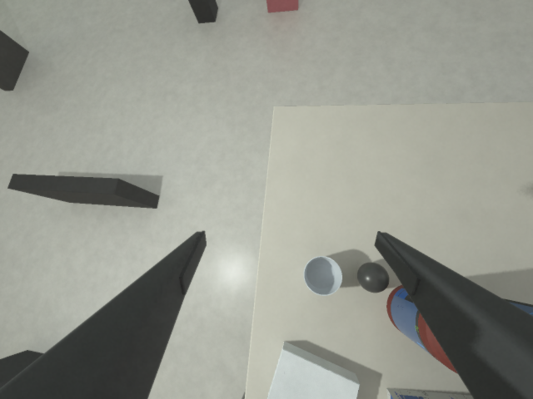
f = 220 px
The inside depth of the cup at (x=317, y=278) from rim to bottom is 3.3 cm.
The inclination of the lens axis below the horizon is 73°.
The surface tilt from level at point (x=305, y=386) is 0°.
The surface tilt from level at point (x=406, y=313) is 90°.
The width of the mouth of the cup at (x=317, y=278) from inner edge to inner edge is 4.8 cm.
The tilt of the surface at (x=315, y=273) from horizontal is 0°.
